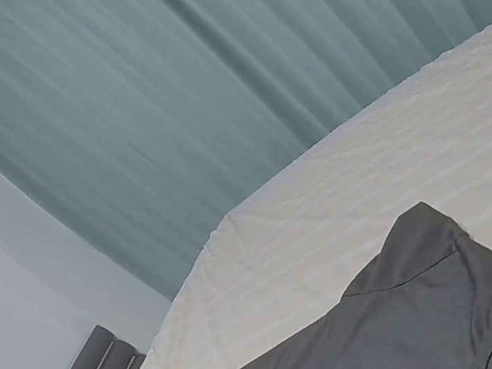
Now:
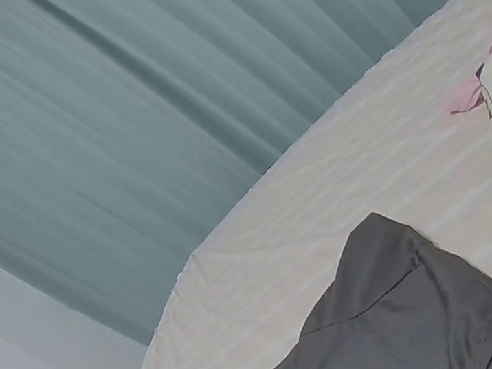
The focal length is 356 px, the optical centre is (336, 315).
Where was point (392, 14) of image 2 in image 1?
[455, 12]
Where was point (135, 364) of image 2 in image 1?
[158, 311]
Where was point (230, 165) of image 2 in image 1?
[276, 133]
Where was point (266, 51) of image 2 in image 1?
[327, 30]
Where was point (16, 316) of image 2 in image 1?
[43, 250]
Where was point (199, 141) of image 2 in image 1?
[249, 107]
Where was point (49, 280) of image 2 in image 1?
[81, 220]
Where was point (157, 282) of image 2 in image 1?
[185, 237]
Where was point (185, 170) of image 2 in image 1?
[231, 132]
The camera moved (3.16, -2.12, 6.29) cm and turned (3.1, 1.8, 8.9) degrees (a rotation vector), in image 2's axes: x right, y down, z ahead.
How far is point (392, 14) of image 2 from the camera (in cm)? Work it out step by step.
Match in image 1: (455, 12)
Lens distortion: too large to triangulate
Depth: about 111.4 cm
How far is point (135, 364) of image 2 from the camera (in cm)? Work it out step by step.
Match in image 1: (158, 311)
Lens distortion: too large to triangulate
Depth: about 237.0 cm
